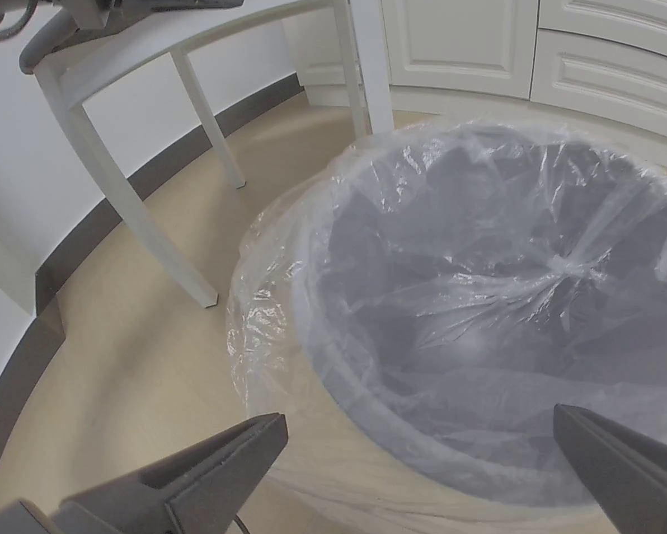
Query: How much farther into the scene does the surface at (275, 479) lie than the surface at (580, 233)?
A) 3.7 cm
B) 12.9 cm
C) 23.9 cm
D) 6.9 cm
Result: B) 12.9 cm
Query: How much farther into the scene does the surface at (172, 401) lie than the surface at (354, 512)?
A) 15.3 cm
B) 32.7 cm
C) 70.0 cm
Result: A) 15.3 cm
Query: How much farther into the scene does the surface at (383, 218) lie than the surface at (252, 435)?
A) 1.3 cm
B) 5.2 cm
C) 2.6 cm
D) 10.6 cm
Result: D) 10.6 cm
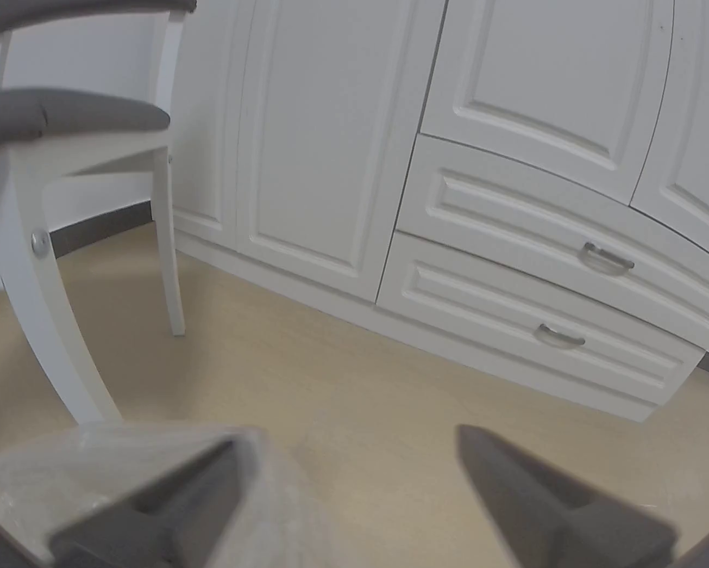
Query: How much farther into the scene does the surface at (223, 291) lie than the surface at (295, 454)?
A) 54.0 cm
B) 32.5 cm
Result: B) 32.5 cm
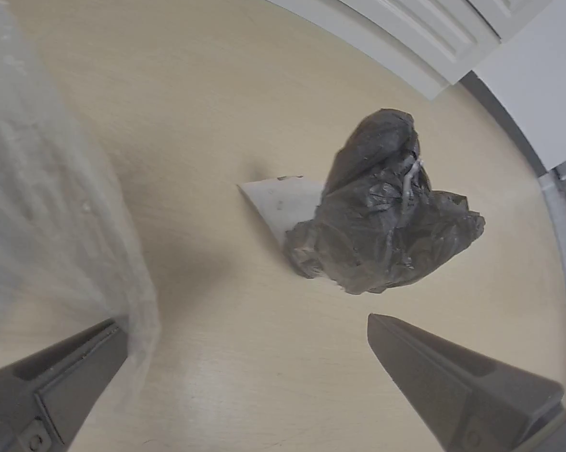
Query: How much farther into the scene does the surface at (476, 144) lie than the surface at (403, 108)?
A) 49.3 cm
B) 22.4 cm
C) 108.1 cm
Result: B) 22.4 cm
